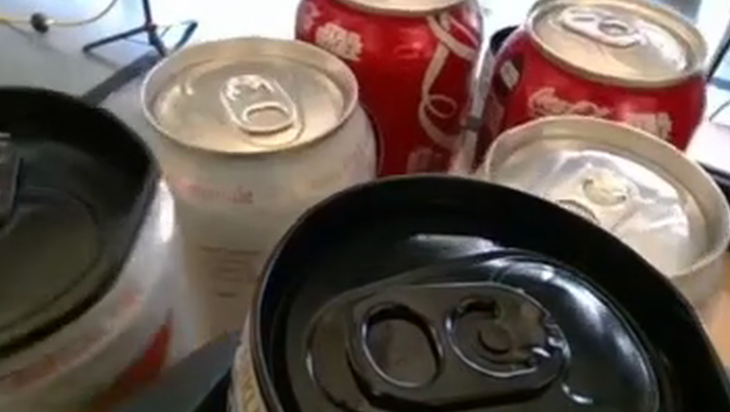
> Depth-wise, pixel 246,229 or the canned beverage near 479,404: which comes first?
The canned beverage near 479,404.
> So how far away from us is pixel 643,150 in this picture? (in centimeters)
About 16.0 cm.
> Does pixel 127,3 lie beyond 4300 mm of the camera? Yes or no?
No.
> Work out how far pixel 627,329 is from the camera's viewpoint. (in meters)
About 0.078 m.
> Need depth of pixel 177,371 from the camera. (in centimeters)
About 8.6 cm.
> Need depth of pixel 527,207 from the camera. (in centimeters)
About 8.9 cm.
